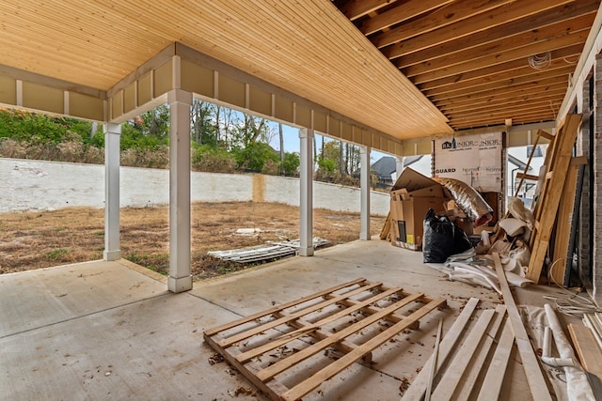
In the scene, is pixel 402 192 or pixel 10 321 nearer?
pixel 10 321

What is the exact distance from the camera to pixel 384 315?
2441 millimetres

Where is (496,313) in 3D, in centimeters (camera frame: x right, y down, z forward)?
(182, 105, 261)

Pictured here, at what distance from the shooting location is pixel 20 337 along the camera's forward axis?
90.5 inches

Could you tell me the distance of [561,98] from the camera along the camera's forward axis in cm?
528

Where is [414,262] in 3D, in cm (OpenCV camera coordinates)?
(195, 107, 483)

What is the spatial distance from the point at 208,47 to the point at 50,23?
155cm

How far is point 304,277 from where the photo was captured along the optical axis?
3.97 m

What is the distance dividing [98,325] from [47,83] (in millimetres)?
3734

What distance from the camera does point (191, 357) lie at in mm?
1983

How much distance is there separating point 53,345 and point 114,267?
261 centimetres

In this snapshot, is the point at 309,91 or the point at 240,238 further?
the point at 240,238

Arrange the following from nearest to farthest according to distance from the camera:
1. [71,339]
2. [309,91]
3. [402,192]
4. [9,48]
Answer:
[71,339], [9,48], [309,91], [402,192]

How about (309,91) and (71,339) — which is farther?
(309,91)

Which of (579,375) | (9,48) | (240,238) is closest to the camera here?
(579,375)

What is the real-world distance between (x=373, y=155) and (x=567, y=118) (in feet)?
48.9

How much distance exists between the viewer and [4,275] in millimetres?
4047

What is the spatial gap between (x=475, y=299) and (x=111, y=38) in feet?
16.2

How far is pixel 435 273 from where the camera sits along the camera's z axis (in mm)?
4125

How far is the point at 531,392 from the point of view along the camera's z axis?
156cm

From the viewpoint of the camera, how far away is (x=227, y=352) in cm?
191

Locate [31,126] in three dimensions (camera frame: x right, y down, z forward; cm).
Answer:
(-745, -206, 775)

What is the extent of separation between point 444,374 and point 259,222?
29.0 feet
